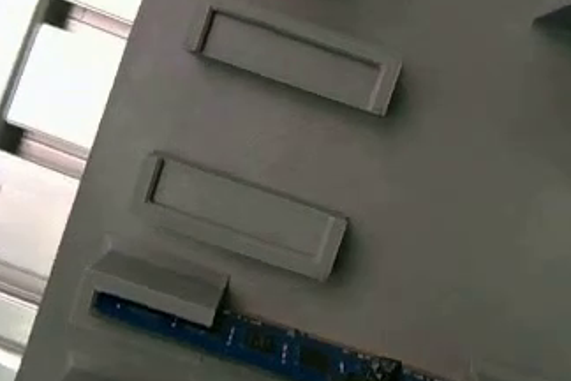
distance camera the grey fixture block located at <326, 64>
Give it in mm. Around 191 mm.
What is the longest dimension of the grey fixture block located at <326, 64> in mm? I'd put the grey fixture block located at <326, 64> at 56 mm.
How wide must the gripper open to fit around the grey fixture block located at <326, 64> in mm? 18 mm, roughly.
